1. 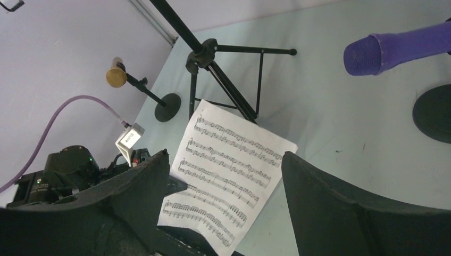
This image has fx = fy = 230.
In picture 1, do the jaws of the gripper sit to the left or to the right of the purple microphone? left
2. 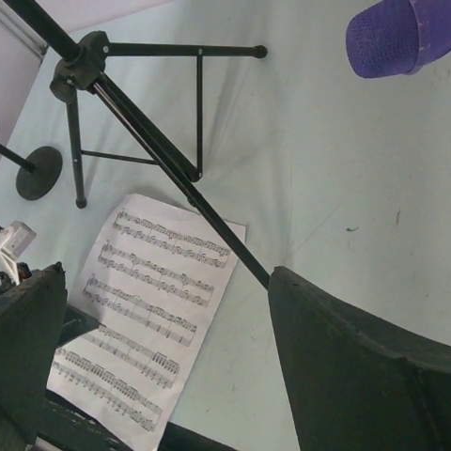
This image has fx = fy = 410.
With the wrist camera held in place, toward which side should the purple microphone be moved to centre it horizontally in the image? left
